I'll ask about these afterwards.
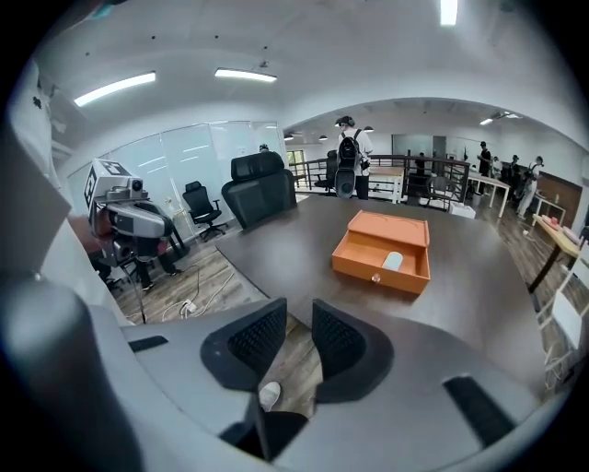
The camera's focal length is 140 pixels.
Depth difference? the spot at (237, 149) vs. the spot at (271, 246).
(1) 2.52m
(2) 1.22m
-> (1)
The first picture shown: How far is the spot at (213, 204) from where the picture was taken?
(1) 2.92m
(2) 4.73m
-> (1)
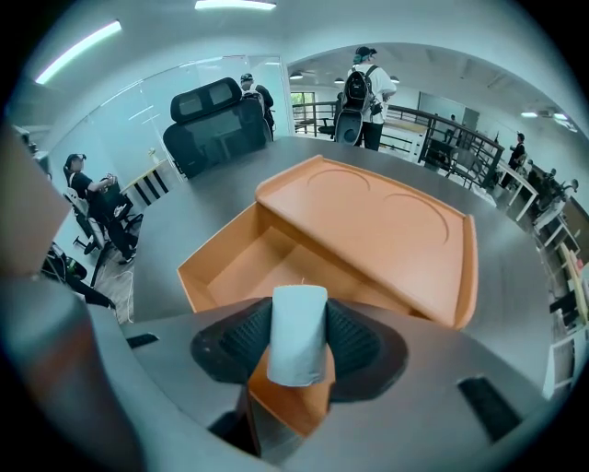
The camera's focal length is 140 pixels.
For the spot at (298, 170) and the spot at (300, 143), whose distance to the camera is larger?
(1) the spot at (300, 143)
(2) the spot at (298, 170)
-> (1)
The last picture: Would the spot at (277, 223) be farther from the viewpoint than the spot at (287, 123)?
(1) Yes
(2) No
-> (2)
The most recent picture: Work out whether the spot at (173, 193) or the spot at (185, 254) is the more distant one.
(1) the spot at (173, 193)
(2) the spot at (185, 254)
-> (1)
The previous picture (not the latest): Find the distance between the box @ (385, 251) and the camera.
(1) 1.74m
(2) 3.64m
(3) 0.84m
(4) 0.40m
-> (4)
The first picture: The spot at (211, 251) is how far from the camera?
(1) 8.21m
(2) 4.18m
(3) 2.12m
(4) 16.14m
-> (3)
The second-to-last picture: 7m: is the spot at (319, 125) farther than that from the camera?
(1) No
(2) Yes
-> (1)
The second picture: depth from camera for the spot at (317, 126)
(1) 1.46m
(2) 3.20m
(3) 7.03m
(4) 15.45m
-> (2)
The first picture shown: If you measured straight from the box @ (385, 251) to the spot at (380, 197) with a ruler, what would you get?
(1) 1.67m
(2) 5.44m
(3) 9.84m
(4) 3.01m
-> (4)
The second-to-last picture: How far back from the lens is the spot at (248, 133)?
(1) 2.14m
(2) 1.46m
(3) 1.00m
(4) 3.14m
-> (4)
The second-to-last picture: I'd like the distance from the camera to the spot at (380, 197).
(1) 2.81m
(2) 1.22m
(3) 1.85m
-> (1)
